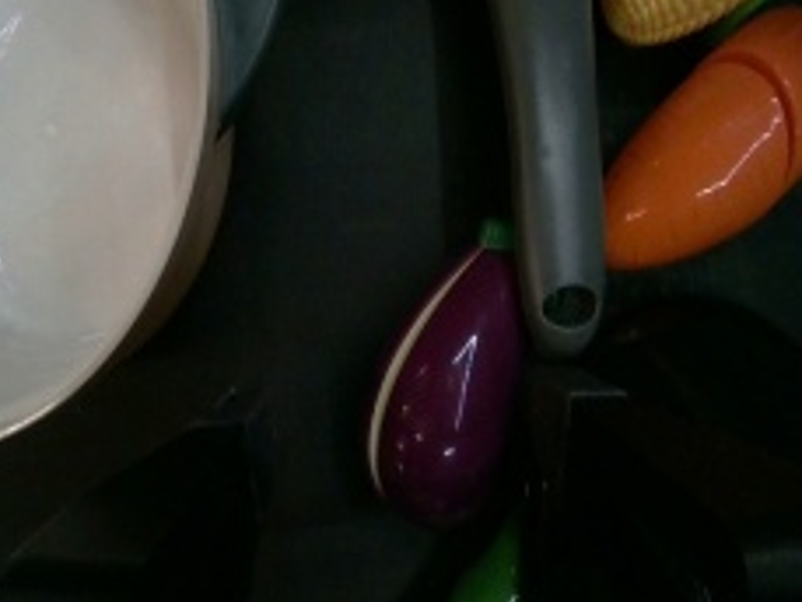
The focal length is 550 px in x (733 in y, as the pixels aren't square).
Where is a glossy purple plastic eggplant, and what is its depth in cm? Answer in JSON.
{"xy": [446, 397], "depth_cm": 14.3}
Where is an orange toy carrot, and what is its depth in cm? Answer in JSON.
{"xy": [744, 127], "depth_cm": 14.1}
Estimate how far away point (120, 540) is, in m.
0.077
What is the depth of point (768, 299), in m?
0.169
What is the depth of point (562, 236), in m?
0.131
